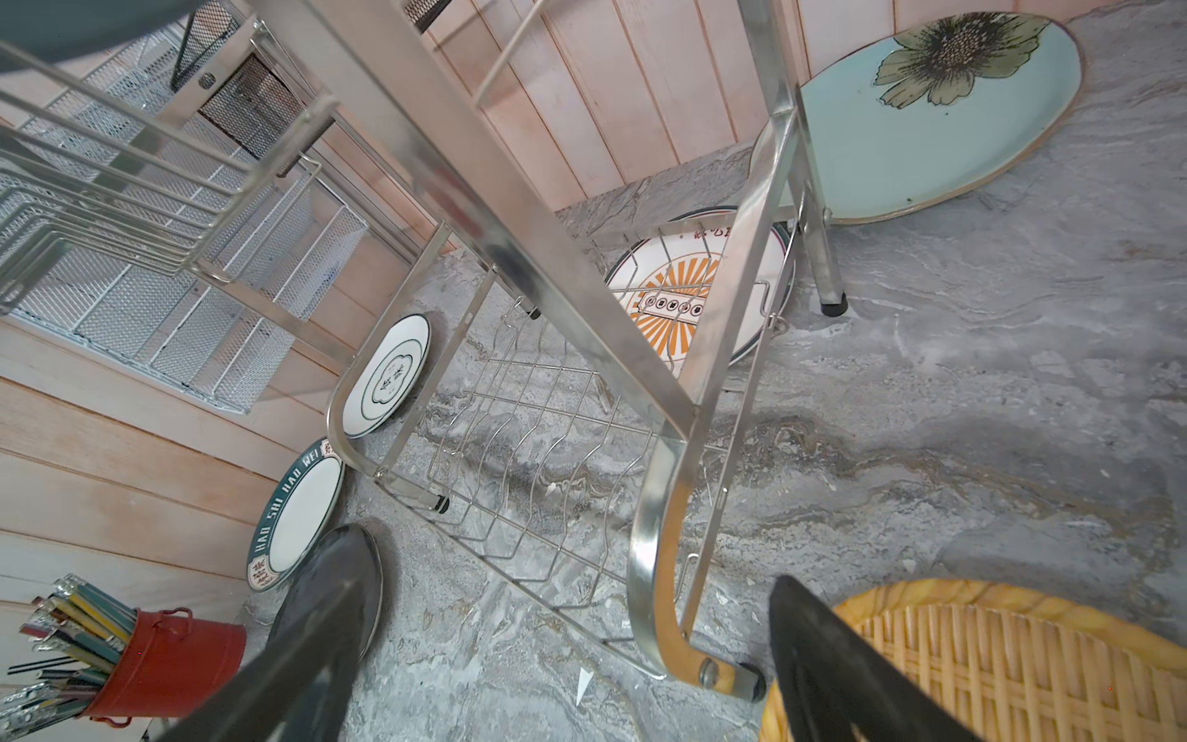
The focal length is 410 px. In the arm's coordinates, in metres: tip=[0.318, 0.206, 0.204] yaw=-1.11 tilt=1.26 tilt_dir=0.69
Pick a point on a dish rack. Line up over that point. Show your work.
Dish rack: at (668, 450)
Spot straight below the gripper: (696, 651)
Error right in the image ≈ 0.017 m, after correcting for the viewing angle (in raw pixels, the point is left of the landing spot)
Error up in the image ≈ 0.048 m
Image right, in the arm's axes = (cos(yaw), sin(yaw)) = (cos(-1.11), sin(-1.11)) = (0.445, -0.896)
Image up, in the arm's axes = (-sin(yaw), cos(yaw)) = (0.896, 0.445)
Move = error right × image right + error up × image up = 0.017 × (0.445, -0.896) + 0.048 × (0.896, 0.445) = (0.051, 0.006) m
New position = tip + move = (0.318, 0.206) + (0.051, 0.006) = (0.369, 0.212) m
Length of the move = √(0.051² + 0.006²) = 0.051 m
Lined up before moving (within 0.02 m)? 0.051 ≥ 0.02, so no
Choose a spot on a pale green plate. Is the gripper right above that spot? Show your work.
Pale green plate: at (931, 116)
Spot straight below the gripper: (696, 651)
Error right in the image ≈ 0.223 m
Error up in the image ≈ 0.317 m
Image right, in the arm's axes = (cos(yaw), sin(yaw)) = (cos(-1.11), sin(-1.11)) = (0.445, -0.896)
Image up, in the arm's axes = (-sin(yaw), cos(yaw)) = (0.896, 0.445)
Move = error right × image right + error up × image up = 0.223 × (0.445, -0.896) + 0.317 × (0.896, 0.445) = (0.383, -0.059) m
New position = tip + move = (0.318, 0.206) + (0.383, -0.059) = (0.701, 0.147) m
Length of the move = √(0.383² + (-0.059)²) = 0.388 m
Lined up (within 0.02 m)? 0.388 ≥ 0.02, so no
